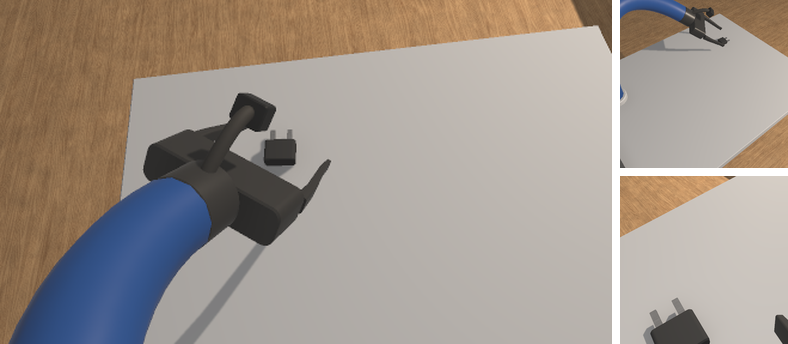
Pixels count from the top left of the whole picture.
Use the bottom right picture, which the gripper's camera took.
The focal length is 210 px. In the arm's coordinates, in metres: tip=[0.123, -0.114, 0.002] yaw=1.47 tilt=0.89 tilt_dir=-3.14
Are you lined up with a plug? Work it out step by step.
Plug: at (679, 328)
Where the gripper would land, going straight down: (699, 338)
Gap right in the picture ~ -0.017 m
Gap up in the picture ~ 0.009 m
Picture right, in the arm's axes = (cos(yaw), sin(yaw)) = (cos(1.47), sin(1.47)) = (0.101, 0.995)
Picture up, in the arm's axes = (-sin(yaw), cos(yaw)) = (-0.995, 0.101)
Move = gap right * picture right + gap up * picture up = -0.017 * (0.101, 0.995) + 0.009 * (-0.995, 0.101) = (-0.011, -0.016) m
Target = tip + move = (0.123, -0.114) + (-0.011, -0.016) = (0.112, -0.130) m
Distance to move = sqrt((-0.011)**2 + (-0.016)**2) = 0.019 m
Lined up (within 0.02 m)? 0.019 < 0.02, so yes
